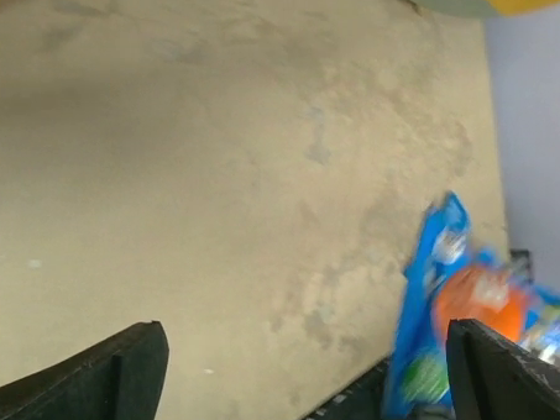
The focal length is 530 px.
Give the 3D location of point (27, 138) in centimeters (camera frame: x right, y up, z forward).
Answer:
(-16.1, 4.5, 36.3)

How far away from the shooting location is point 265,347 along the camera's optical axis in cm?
48.8

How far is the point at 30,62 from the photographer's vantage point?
363mm

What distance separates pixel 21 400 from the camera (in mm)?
89

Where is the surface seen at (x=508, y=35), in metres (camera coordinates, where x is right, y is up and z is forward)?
(0.320, 0.244, 0.723)

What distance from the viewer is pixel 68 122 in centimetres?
37.8

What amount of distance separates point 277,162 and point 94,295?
195 mm

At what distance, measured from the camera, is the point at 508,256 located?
0.78 m

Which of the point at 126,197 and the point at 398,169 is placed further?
the point at 398,169

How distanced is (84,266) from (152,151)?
0.322ft

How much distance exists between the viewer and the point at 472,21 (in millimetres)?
694

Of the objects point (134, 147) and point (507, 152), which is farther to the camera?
point (507, 152)

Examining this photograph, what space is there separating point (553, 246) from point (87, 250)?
0.66m

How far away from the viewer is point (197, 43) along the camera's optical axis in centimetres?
43.8

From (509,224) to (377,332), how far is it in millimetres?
349

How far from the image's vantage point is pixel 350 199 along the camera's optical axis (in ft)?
1.82

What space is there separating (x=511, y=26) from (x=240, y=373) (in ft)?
1.93

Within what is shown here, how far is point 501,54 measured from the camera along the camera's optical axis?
73.8 centimetres

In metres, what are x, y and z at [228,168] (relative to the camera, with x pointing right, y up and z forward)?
(-0.042, 0.034, 0.458)

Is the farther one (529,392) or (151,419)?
(151,419)

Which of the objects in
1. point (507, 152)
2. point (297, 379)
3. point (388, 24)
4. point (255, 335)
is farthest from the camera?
point (507, 152)

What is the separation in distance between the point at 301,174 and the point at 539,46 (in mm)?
421

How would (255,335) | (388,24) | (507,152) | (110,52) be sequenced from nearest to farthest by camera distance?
(110,52) → (255,335) → (388,24) → (507,152)
